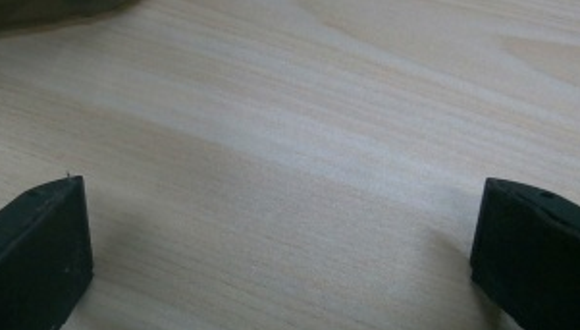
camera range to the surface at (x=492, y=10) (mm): 148
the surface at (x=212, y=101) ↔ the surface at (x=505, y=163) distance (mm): 82
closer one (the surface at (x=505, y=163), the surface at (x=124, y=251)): surface at (x=124, y=251)
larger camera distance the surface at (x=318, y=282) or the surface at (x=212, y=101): surface at (x=212, y=101)
